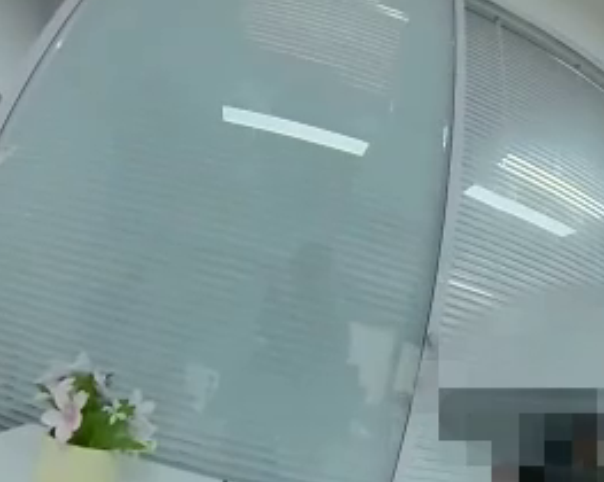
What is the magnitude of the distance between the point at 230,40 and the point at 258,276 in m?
0.645

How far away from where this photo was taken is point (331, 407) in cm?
64.1

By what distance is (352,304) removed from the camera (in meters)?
0.713

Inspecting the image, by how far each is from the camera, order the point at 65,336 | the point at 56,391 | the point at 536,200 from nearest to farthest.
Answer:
the point at 56,391 → the point at 65,336 → the point at 536,200

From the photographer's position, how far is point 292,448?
1.988 ft

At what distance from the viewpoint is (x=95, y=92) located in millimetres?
796

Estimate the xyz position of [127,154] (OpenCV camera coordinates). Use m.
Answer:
(-0.393, -0.209, 0.754)

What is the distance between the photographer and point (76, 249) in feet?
2.214

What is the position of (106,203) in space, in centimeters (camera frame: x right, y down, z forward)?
(-42.5, -9.7, 71.4)

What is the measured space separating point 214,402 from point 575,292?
95.7 cm

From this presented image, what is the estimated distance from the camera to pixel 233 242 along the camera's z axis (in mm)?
722

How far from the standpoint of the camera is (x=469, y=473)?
2.048ft

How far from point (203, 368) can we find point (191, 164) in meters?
0.447

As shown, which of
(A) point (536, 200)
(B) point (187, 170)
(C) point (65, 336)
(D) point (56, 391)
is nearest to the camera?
(D) point (56, 391)

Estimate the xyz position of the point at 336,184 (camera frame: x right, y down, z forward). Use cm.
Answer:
(7.7, -12.8, 79.2)

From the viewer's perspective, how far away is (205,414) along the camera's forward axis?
0.607 meters

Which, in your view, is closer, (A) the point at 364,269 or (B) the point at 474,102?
(A) the point at 364,269

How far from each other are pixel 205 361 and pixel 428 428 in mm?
496

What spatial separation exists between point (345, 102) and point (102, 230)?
0.644 metres

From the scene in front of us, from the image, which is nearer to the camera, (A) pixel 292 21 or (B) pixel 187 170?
(B) pixel 187 170

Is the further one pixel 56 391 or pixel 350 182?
pixel 350 182

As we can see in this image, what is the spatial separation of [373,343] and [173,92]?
74.9 centimetres

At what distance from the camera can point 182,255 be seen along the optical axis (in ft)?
2.295
